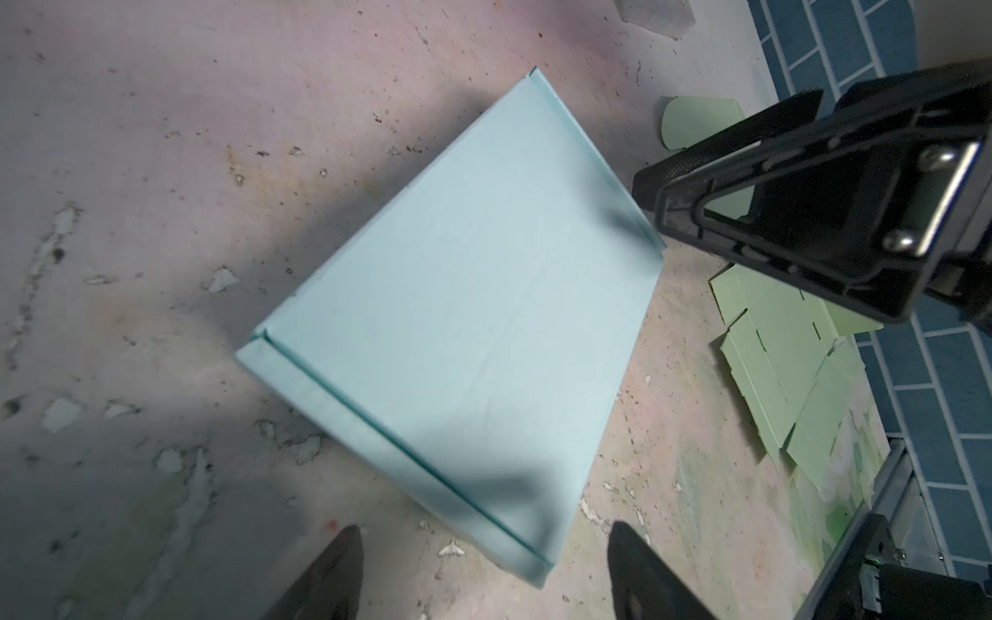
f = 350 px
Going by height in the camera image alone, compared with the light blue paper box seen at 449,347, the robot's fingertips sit lower.
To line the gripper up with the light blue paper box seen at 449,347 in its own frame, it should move 0.9cm to the left and 4.0cm up.
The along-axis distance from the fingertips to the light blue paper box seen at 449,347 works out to 2.9cm.
